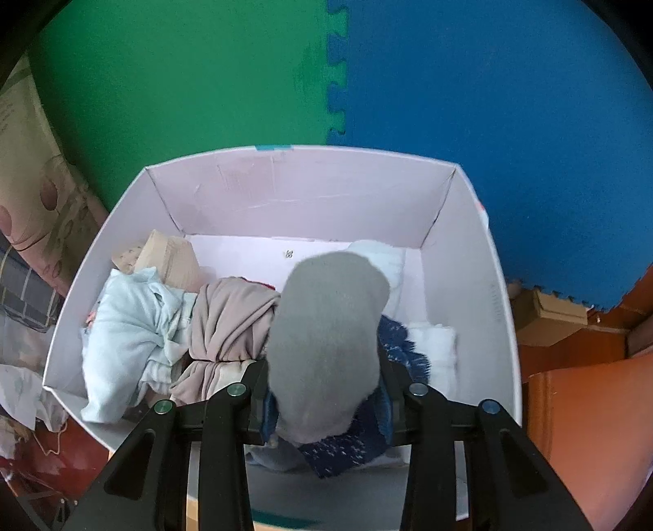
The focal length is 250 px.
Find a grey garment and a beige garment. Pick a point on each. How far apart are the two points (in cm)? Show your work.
Grey garment: pixel (323, 360), depth ~ 8.5 cm
Beige garment: pixel (234, 310), depth ~ 12.2 cm
Difference in the image plane ~ 4.8 cm
Depth difference = 12.2 - 8.5 = 3.7 cm
Total distance = sqrt(difference in the image plane**2 + depth difference**2) = sqrt(4.8**2 + 3.7**2) = 6.1 cm
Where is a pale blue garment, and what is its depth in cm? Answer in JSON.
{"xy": [139, 334], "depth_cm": 11.1}
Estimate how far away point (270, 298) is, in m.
0.126
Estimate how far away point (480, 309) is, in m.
0.131
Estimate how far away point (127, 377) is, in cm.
9.9
